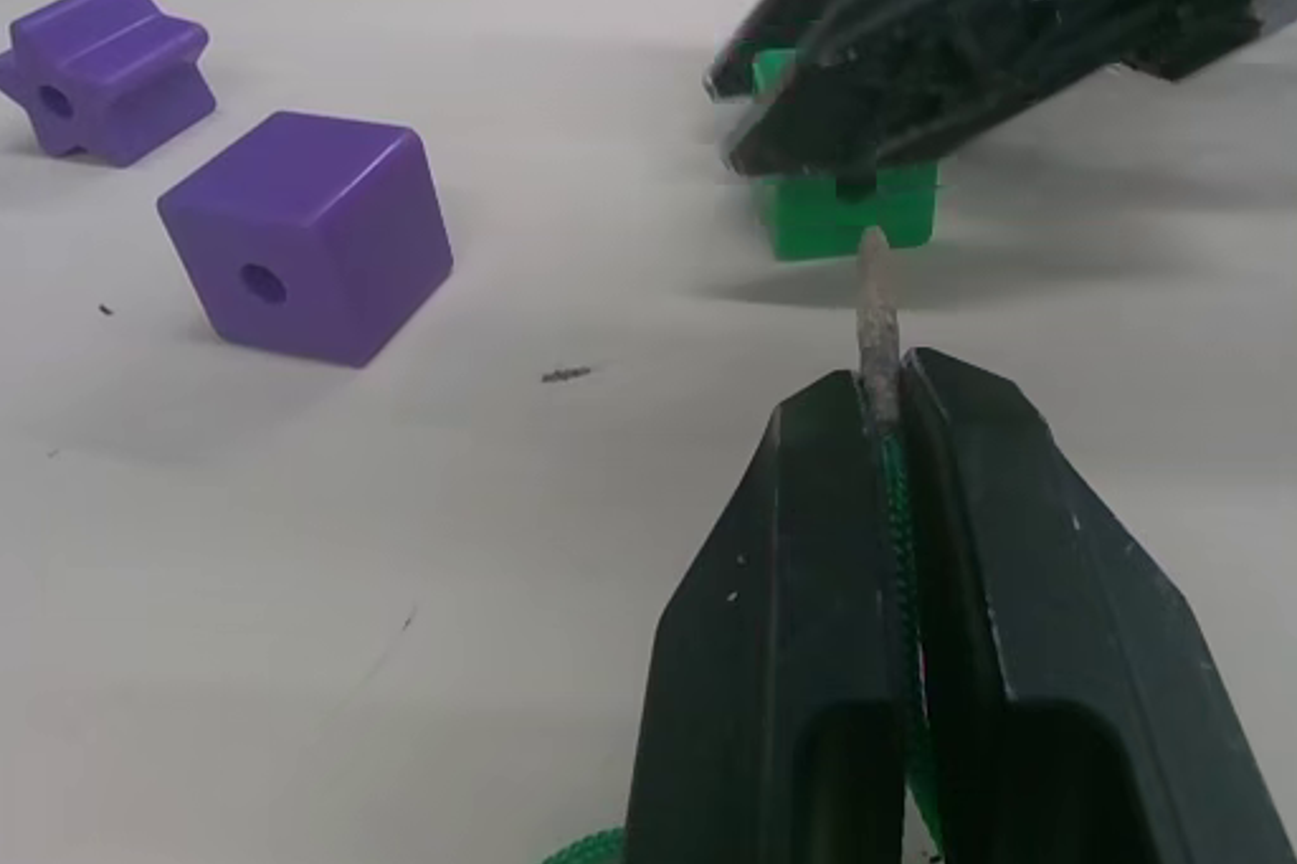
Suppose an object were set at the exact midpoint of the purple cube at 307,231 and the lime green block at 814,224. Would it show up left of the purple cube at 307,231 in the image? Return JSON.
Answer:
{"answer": "no"}
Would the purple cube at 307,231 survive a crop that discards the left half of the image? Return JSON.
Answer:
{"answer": "no"}
